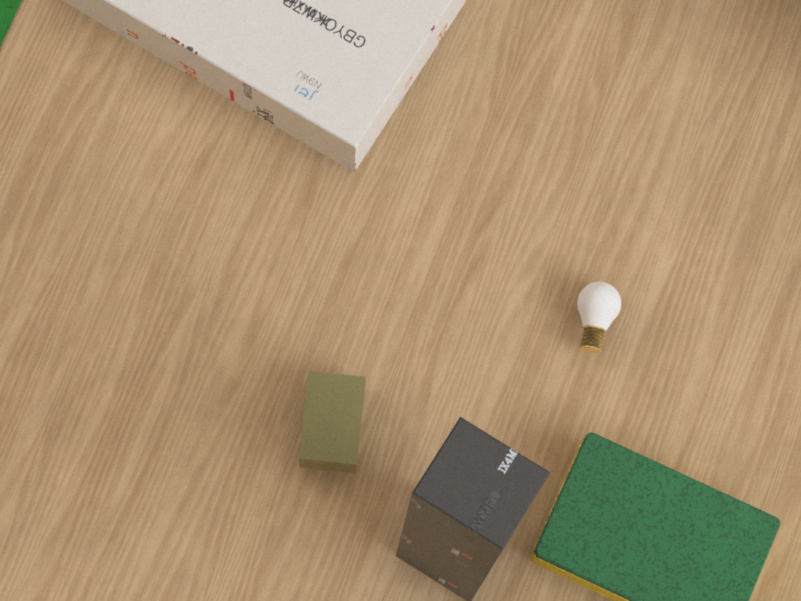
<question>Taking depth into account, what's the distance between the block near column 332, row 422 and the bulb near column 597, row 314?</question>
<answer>about 5.9 in</answer>
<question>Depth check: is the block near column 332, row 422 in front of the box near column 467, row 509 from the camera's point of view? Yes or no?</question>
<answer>no</answer>
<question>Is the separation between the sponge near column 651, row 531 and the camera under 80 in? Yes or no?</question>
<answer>yes</answer>
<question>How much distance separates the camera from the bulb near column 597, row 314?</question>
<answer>about 40.6 in</answer>
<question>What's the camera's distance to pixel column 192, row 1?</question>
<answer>about 41.2 in</answer>
